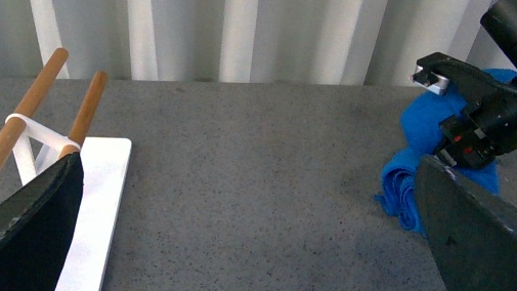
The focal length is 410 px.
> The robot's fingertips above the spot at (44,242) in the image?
yes
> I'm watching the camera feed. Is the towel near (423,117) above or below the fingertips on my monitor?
above
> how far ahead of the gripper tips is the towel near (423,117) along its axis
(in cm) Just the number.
25.7
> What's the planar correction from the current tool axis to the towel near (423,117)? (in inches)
8.2 right; 6.3 down
